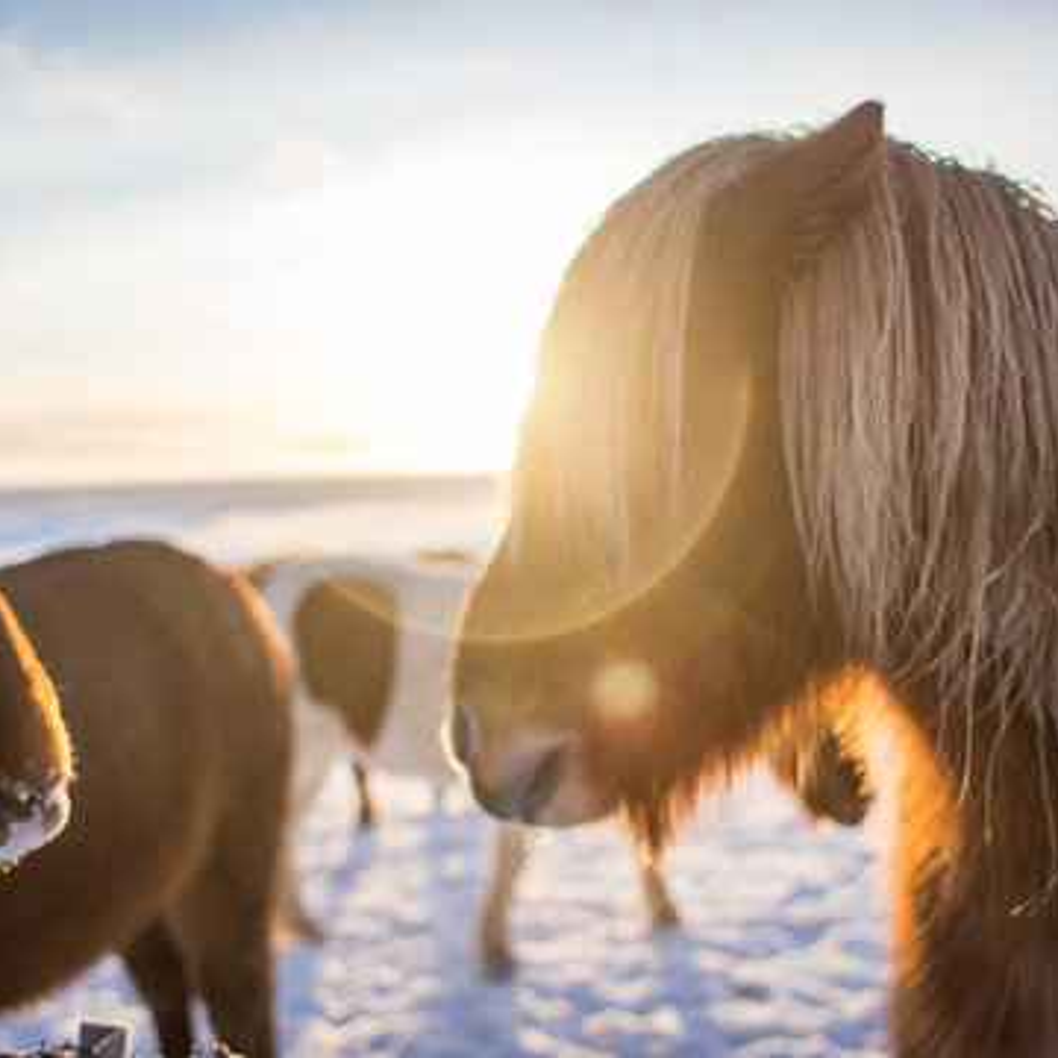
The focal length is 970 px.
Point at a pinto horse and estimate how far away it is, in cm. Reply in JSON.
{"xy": [392, 706], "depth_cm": 303.4}
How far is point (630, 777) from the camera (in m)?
1.02
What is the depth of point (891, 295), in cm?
92.7
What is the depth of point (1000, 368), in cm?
92.0
